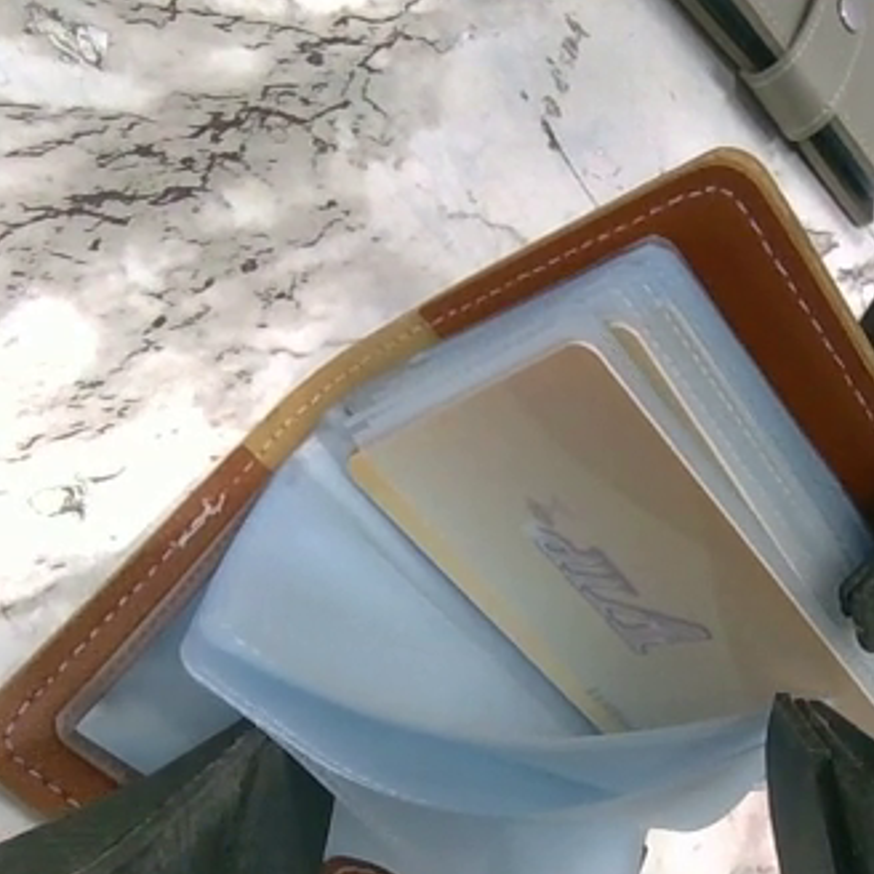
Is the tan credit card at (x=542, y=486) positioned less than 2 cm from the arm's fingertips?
no

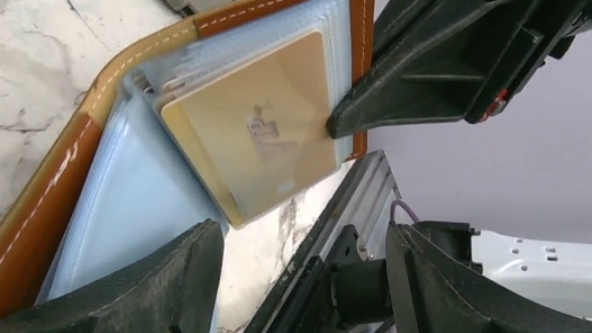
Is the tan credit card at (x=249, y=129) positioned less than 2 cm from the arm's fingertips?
no

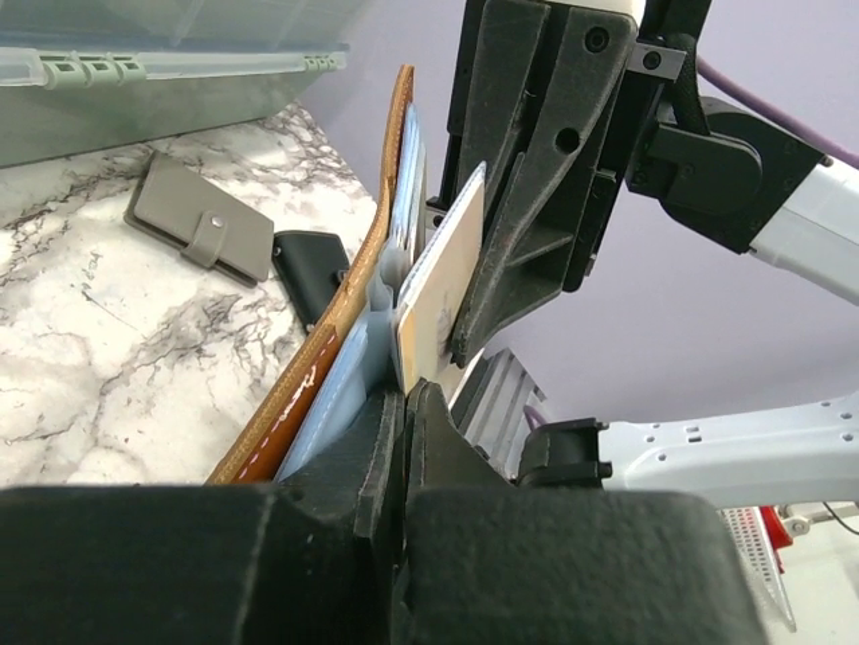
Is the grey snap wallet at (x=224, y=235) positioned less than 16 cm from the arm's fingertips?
no

